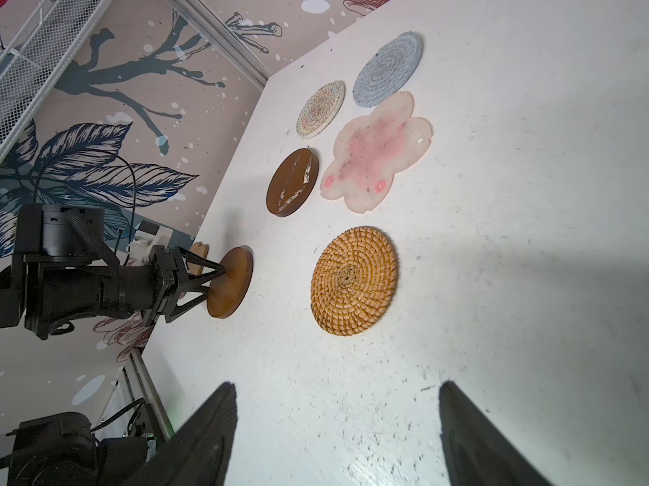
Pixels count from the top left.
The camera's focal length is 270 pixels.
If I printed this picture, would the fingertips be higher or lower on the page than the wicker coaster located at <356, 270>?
The fingertips are lower in the picture.

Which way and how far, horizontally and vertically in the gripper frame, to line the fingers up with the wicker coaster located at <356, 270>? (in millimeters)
It's 22 millimeters to the right and 63 millimeters down.

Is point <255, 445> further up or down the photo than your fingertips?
Point <255, 445> is further down in the photo.

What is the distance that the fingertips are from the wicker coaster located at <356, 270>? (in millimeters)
approx 183 millimeters

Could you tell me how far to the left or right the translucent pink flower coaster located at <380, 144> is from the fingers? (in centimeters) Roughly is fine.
I'd say 6 centimeters to the right.

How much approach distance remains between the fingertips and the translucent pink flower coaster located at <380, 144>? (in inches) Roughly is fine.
Something like 11 inches.

